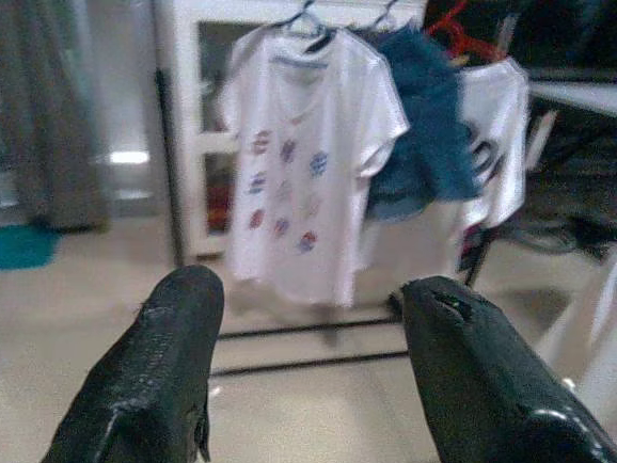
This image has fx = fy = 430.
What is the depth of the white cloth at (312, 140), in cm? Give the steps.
Real size ≈ 53.7 cm
Edge pixels: (307, 303), (315, 53)
Size in pixels = √((315 - 307)² + (303 - 53)²) = 250 px
Depth = focal length · real size / size in pixels = 430 · 53.7 / 250 = 92.4 cm
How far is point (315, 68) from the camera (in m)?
0.811
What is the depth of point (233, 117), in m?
0.949
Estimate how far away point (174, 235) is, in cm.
92.4
